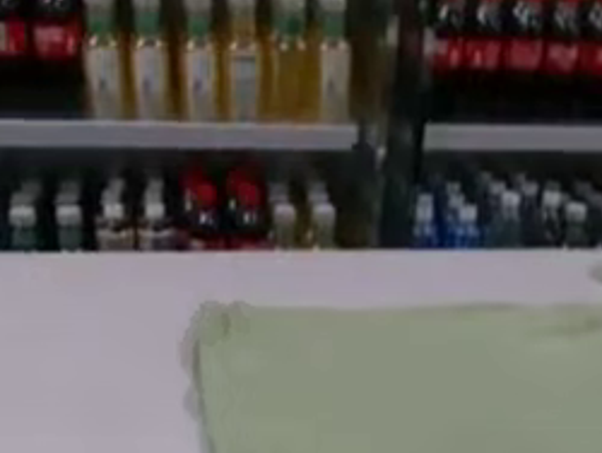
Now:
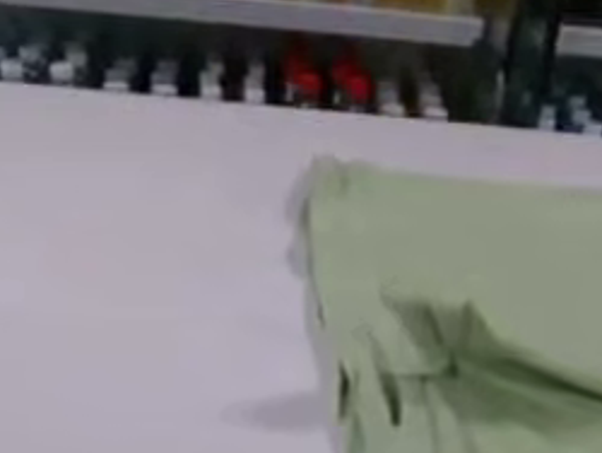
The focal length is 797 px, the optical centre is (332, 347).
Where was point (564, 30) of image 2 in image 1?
[430, 130]
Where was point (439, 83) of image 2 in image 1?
[325, 180]
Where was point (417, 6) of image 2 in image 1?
[297, 118]
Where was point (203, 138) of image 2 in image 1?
[107, 287]
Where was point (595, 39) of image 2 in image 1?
[459, 135]
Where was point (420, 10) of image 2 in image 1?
[300, 123]
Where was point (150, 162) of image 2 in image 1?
[62, 316]
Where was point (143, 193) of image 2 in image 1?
[59, 347]
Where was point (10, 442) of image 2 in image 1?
out of view
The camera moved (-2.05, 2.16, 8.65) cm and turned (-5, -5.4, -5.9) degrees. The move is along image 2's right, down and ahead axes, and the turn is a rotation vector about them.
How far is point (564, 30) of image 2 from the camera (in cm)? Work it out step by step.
Same point in image 1: (430, 130)
Lens distortion: small
Without the rotation = (430, 130) rotated by (5, 5.4, 5.9) degrees = (538, 65)
Parallax in y = 65 - 30 = 35 px
Pixels from centre = 65 - 347 = -282 px
Depth = (focal length * move down - pixels from centre * move ahead) / parallax = (797 * 2.16 - (-282) * 8.65) / 35 = (1721.52 - (-2439.3)) / 35 = 4160.82 / 35 = 118.9 cm
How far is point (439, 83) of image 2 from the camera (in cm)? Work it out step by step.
Same point in image 1: (325, 180)
Lens distortion: small
Without the rotation = (325, 180) rotated by (5, 5.4, 5.9) degrees = (422, 109)
Parallax in y = 109 - 83 = 26 px
Pixels from centre = 109 - 347 = -238 px
Depth = (focal length * move down - pixels from centre * move ahead) / parallax = (797 * 2.16 - (-238) * 8.65) / 26 = (1721.52 - (-2058.7)) / 26 = 3780.22 / 26 = 145.4 cm
